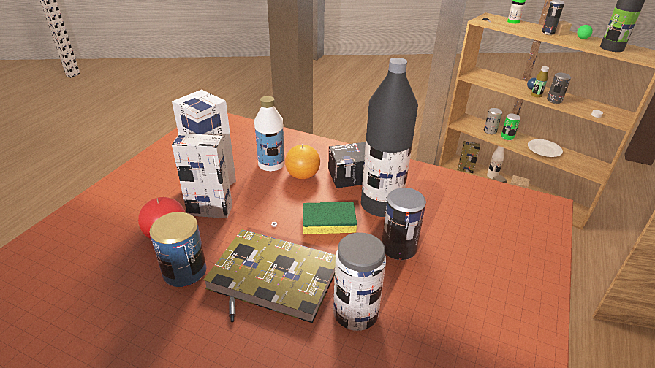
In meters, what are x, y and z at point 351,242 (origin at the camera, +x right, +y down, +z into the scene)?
(0.035, 0.084, 0.647)

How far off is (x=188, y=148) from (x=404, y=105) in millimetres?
388

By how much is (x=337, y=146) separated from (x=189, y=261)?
1.390 feet

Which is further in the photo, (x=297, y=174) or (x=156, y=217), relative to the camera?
(x=297, y=174)

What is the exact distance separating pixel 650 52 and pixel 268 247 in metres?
1.816

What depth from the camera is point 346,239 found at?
0.652 metres

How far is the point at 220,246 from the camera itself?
84.2 centimetres

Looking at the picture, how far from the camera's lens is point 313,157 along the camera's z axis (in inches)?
38.47

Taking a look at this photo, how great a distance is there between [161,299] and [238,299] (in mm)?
127

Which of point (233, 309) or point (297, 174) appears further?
point (297, 174)

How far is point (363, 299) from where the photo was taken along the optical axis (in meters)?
0.650

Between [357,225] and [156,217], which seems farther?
[357,225]

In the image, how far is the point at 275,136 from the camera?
98.9 centimetres

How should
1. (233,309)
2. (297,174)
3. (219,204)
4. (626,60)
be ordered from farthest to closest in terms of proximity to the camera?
(626,60), (297,174), (219,204), (233,309)

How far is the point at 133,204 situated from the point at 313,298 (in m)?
0.455

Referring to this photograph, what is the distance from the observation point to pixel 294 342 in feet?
2.244

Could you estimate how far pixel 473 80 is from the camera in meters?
2.199

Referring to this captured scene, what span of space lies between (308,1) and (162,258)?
166.8cm

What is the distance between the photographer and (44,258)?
0.810 m

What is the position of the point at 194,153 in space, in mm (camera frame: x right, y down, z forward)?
(-239, -55, 816)

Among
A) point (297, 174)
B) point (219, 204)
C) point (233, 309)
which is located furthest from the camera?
point (297, 174)

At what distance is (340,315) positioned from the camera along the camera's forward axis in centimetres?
69.1

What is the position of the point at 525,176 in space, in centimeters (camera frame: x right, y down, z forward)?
(109.7, -4.3, 251.4)
